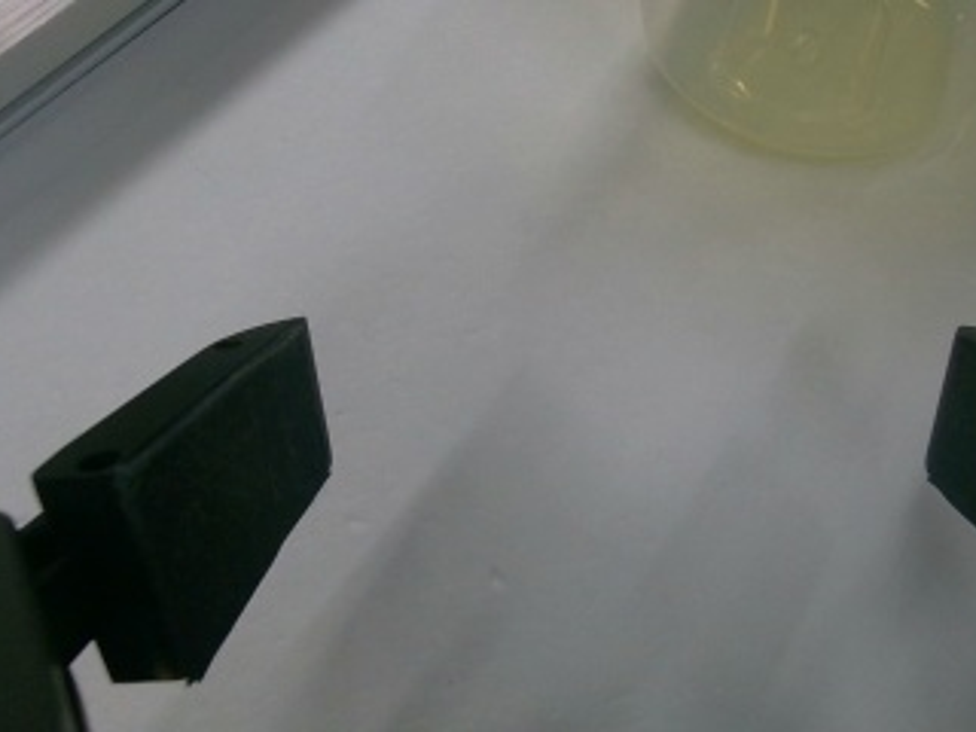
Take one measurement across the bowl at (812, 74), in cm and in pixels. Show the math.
Real size ~ 6.6 cm
Edge pixels: (666, 80), (947, 80)
Size in pixels = 947 - 666 = 281 px
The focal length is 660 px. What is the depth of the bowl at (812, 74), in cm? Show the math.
Distance = focal length * real size / size in pixels = 660 * 6.6 / 281 = 15.5 cm
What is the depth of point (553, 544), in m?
0.117
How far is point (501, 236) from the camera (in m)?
0.145
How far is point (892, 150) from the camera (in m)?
0.147
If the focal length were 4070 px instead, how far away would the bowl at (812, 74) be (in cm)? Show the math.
Distance = focal length * real size / size in pixels = 4070 * 6.6 / 281 = 95.6 cm
